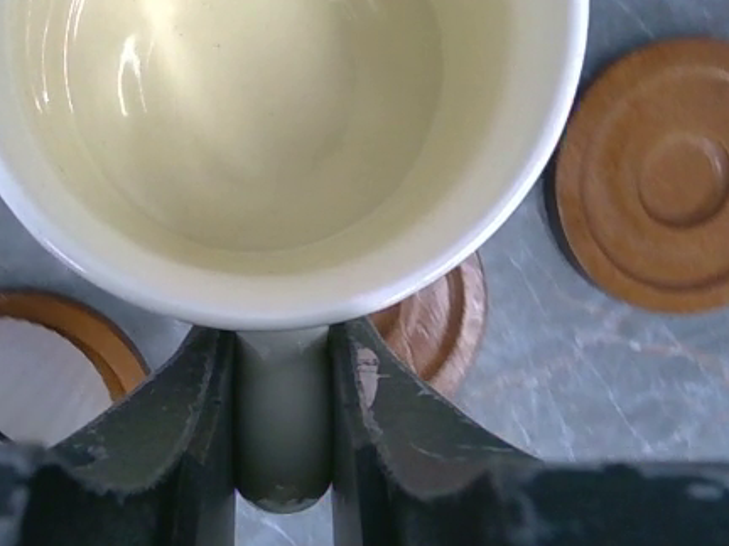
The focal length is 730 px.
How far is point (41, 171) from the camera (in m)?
0.104
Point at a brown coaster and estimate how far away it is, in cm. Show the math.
Position in the image: (687, 164)
Opposite edges: (686, 39), (686, 310)
Apparent size = 310 - 39 = 271 px
Real size ≈ 10.7 cm
Distance = focal length * real size / apparent size = 730 * 10.7 / 271 = 28.8 cm
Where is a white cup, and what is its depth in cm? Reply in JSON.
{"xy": [334, 223], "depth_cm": 12.9}
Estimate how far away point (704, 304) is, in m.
0.292
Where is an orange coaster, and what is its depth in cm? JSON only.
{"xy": [429, 327], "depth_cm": 28.6}
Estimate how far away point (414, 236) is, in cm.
10.6
